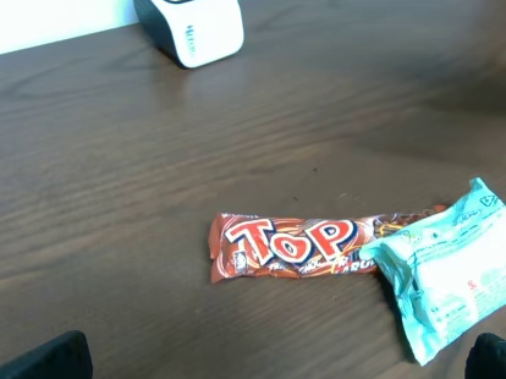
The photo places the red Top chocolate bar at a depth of 254 mm.
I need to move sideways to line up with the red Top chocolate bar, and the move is 9 mm to the left.
